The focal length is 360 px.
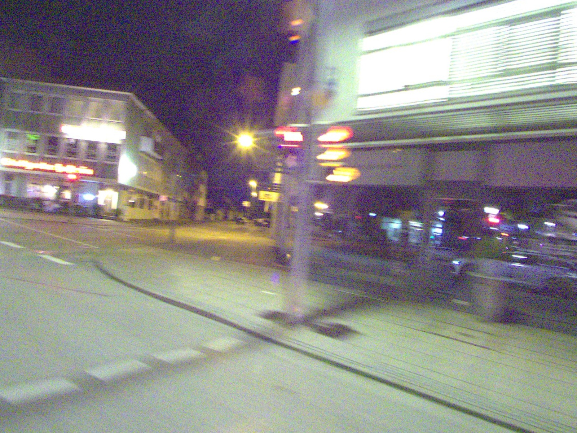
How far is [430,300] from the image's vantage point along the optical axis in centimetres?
787

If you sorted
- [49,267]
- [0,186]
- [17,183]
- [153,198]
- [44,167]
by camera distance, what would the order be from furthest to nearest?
[153,198]
[0,186]
[17,183]
[44,167]
[49,267]

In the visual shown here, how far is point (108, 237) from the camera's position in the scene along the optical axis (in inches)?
665

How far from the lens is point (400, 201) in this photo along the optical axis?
14378 millimetres

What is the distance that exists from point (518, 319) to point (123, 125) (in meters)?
29.4

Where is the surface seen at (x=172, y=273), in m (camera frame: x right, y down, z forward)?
(-2.82, 1.33, 8.46)

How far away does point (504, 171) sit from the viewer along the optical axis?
7.33 metres

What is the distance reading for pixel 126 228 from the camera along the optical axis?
24.5m

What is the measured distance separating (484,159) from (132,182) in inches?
1174

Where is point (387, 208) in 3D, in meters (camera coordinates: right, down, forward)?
(3.89, -0.29, 14.37)

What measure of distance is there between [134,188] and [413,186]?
30.0 m

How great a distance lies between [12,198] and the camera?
2755 centimetres

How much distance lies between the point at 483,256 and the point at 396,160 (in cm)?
282

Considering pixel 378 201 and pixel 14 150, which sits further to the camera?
pixel 14 150

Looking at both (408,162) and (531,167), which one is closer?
(531,167)

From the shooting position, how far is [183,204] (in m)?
57.9

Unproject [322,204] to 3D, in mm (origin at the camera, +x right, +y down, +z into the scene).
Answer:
(948, -335, 10135)

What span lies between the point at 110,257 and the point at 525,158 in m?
10.2

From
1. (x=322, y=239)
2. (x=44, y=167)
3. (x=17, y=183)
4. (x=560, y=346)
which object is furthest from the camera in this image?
(x=17, y=183)

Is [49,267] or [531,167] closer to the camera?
[531,167]

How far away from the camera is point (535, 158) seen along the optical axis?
7.06 meters

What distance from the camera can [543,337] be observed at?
6.20 meters

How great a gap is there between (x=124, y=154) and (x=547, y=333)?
97.8 feet
